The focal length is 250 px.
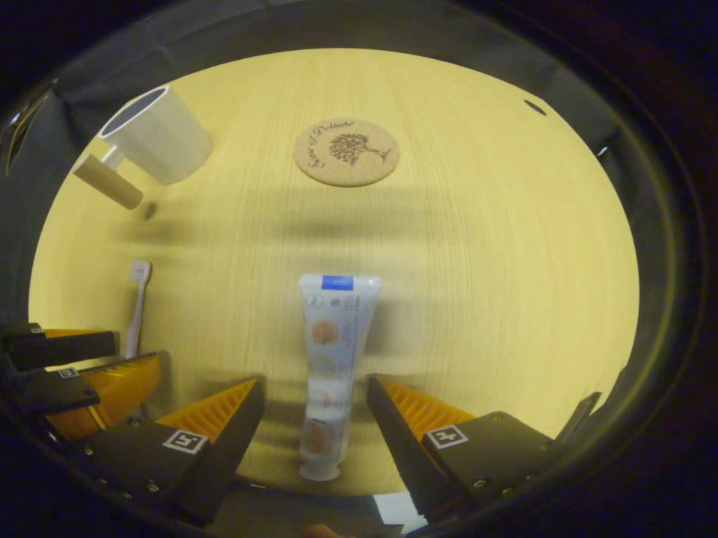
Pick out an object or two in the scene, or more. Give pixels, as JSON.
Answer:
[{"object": "soft white toothpaste tube", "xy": [329, 351]}]

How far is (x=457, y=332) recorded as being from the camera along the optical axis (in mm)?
149

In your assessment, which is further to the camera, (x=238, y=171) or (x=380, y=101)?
(x=380, y=101)

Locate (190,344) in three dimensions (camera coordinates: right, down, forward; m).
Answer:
(-0.119, 0.062, 0.134)

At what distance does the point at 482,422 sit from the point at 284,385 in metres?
0.121

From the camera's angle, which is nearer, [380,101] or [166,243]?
[166,243]

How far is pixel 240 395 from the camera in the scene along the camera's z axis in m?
0.105

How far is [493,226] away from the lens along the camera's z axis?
0.168 m

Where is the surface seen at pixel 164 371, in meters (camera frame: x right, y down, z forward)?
(-0.147, 0.093, 0.125)

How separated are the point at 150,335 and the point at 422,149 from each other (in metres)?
0.290

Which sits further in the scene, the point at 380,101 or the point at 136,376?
the point at 380,101

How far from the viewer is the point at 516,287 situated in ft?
0.519

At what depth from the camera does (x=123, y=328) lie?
12.8 centimetres

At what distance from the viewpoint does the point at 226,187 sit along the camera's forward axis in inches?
6.47

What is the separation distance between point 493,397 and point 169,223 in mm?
310

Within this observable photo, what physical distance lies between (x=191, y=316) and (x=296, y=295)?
3.24 inches

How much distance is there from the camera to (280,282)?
150 millimetres

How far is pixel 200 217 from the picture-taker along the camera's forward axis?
157 millimetres
